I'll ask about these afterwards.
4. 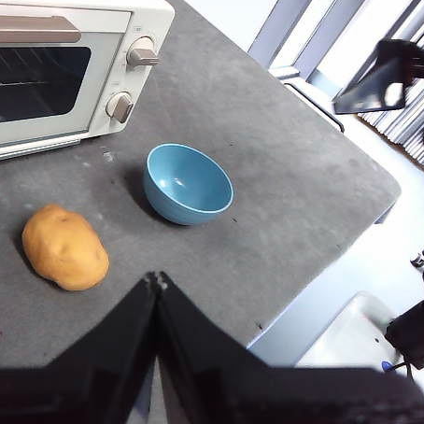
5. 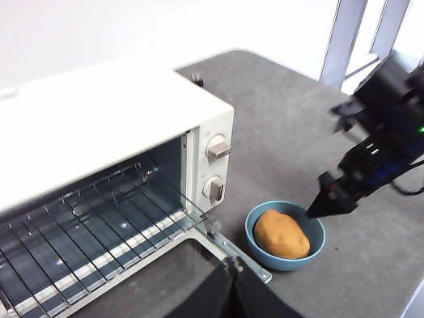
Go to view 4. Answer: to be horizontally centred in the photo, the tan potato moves right.
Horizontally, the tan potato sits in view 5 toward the right.
